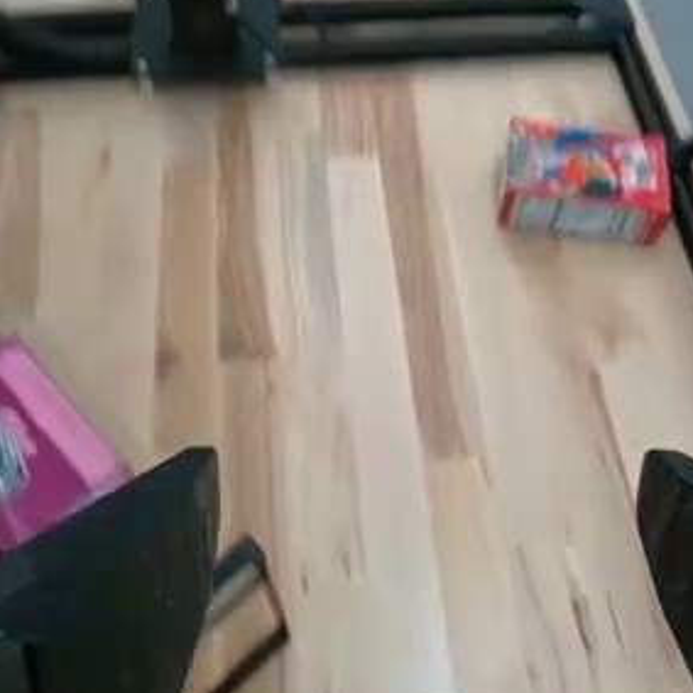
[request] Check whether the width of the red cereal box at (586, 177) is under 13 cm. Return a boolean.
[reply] True
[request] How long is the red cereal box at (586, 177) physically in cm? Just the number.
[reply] 12.4
